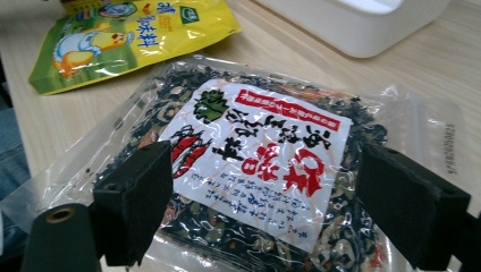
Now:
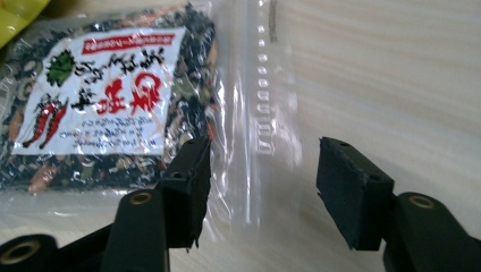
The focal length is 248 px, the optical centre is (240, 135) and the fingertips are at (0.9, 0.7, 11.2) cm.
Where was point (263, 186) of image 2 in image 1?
out of view
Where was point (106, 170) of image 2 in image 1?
[238, 242]
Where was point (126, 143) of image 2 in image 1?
[272, 221]
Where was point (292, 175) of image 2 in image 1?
out of view
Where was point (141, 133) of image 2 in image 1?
[292, 217]
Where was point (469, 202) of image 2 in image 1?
out of view
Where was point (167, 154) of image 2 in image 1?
[316, 256]
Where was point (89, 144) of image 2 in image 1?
[224, 201]
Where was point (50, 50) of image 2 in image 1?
[203, 84]
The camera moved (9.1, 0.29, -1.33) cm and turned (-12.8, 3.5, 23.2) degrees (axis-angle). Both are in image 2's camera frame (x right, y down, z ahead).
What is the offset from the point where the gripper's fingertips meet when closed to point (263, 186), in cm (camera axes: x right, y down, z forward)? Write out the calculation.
Match in image 1: out of view, so can't triangulate
Estimated depth ~ 14.2 cm
Right of the camera = (x - centre x) * depth / focal length = (263 - 240) * 14.2 / 248 = 1.3 cm
Down from the camera = (y - centre y) * depth / focal length = (186 - 135) * 14.2 / 248 = 2.9 cm
Offset = (right, down, depth) - fingertips = (1.3, 2.9, 14.2) - (0.9, 0.7, 11.2) = (0.4, 2.2, 3.0) cm
Between the fingers? no
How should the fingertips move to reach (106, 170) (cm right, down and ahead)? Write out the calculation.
Match in image 1: (238, 242)
Lens distortion: small
Corrected for the turn = (238, 242) rotated by (12.8, -3.5, -23.2) degrees = (253, 178)
Parallax in x = 253 - 106 = 147 px
Pixels from centre = 253 - 240 = 13 px
Depth = (focal length * move right - pixels from centre * move ahead) / parallax = (248 * 9.1 - 13 * (-1.33)) / 147 = (2256.8 - (-17.29)) / 147 = 2274.09 / 147 = 15.5 cm
Right of the camera = (x - centre x) * depth / focal length = (106 - 240) * 15.5 / 248 = -8.4 cm
Down from the camera = (y - centre y) * depth / focal length = (170 - 135) * 15.5 / 248 = 2.2 cm
Offset = (right, down, depth) - fingertips = (-8.4, 2.2, 15.5) - (0.9, 0.7, 11.2) = (-9.3, 1.5, 4.3) cm
Between the fingers? no
